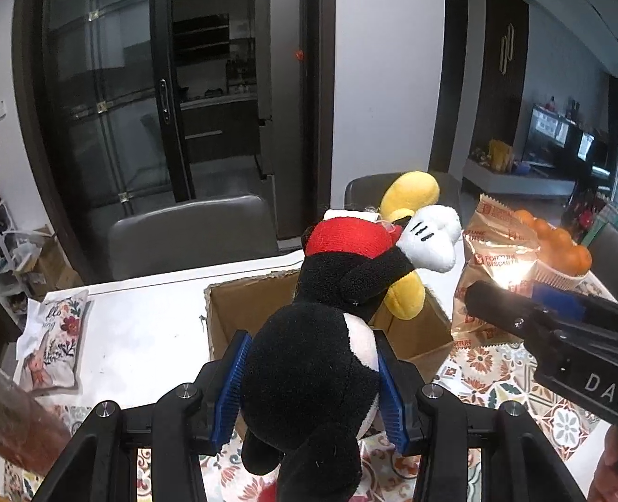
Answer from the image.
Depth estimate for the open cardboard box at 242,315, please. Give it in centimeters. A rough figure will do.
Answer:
34 cm
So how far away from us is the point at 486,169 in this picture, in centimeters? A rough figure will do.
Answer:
215 cm
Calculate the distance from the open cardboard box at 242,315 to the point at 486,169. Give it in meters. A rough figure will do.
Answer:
2.60 m
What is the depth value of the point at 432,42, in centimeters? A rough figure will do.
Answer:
104 cm
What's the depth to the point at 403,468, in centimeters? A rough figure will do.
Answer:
26 cm
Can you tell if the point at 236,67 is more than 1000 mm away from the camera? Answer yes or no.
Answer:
yes
